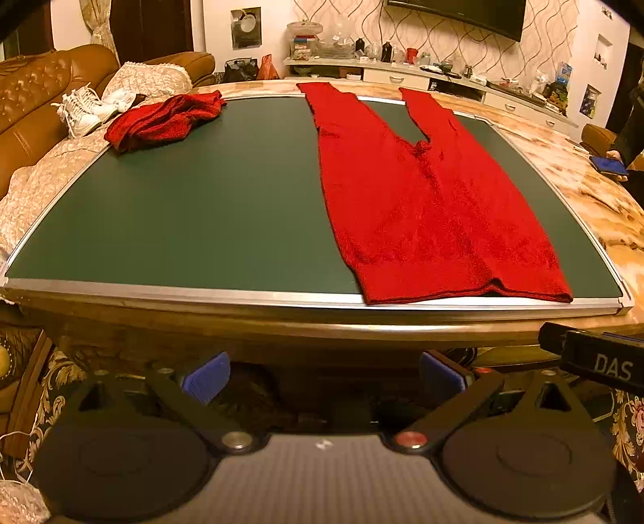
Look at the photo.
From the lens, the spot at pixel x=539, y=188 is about 15.8 in away.
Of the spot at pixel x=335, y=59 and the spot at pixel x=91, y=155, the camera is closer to the spot at pixel x=91, y=155.
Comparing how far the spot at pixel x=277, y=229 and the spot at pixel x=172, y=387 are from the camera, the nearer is the spot at pixel x=172, y=387.
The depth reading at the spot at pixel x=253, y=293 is 9.3 in.
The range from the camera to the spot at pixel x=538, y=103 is 64.9 in.
